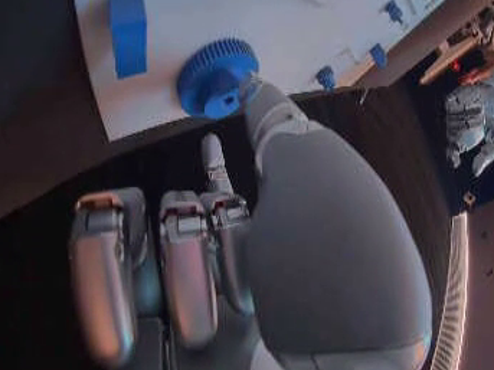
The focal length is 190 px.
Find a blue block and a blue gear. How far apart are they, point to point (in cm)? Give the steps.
Blue block: pixel (128, 28), depth ~ 4.6 cm
Blue gear: pixel (216, 79), depth ~ 11.1 cm
Difference in the image plane ~ 1.5 cm
Depth difference = 11.1 - 4.6 = 6.5 cm
Total distance = sqrt(difference in the image plane**2 + depth difference**2) = sqrt(1.5**2 + 6.5**2) = 6.7 cm
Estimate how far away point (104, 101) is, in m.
0.089
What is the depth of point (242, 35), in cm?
11.2
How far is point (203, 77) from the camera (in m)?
0.109
